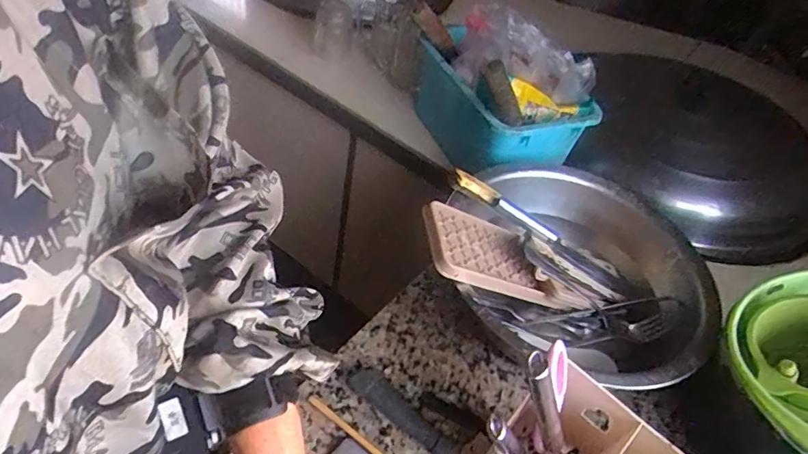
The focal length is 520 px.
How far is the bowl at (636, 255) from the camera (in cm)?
62.8
